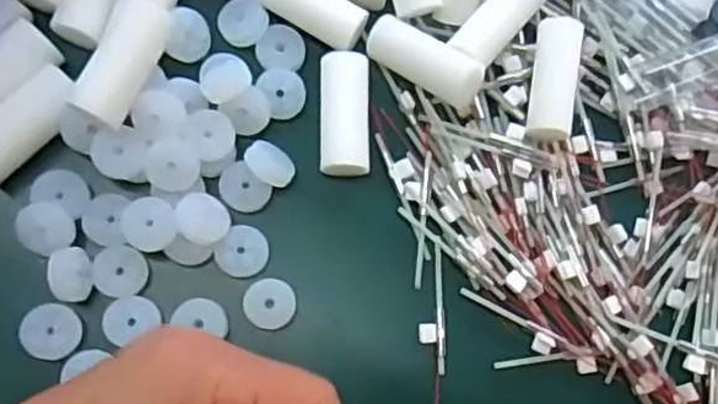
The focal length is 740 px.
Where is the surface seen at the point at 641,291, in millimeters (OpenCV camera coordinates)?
(128, 40, 318)

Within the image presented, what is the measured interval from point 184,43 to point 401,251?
4.95 inches

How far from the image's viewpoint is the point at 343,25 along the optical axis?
0.330 metres

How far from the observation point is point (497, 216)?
0.324 m

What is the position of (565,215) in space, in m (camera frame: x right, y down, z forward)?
(0.093, 0.006, 0.325)

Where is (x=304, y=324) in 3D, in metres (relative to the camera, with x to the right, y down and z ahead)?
(-0.022, 0.052, 0.313)

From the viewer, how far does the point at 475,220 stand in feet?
1.058

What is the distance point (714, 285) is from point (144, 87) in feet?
0.858

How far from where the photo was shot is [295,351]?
1.018 feet

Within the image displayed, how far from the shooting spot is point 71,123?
12.32 inches

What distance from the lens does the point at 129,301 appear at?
0.306 meters

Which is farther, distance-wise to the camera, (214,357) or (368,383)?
(368,383)

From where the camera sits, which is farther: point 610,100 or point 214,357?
point 610,100

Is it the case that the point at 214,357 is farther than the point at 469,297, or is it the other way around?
the point at 469,297

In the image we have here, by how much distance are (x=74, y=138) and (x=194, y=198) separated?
0.053 metres

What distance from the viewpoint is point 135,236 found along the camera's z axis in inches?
12.08

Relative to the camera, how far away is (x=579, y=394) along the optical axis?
0.314 m

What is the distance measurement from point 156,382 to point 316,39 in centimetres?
17.9

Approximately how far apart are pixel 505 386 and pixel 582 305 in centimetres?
5.0

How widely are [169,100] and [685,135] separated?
22.6cm

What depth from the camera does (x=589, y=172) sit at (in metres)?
0.332
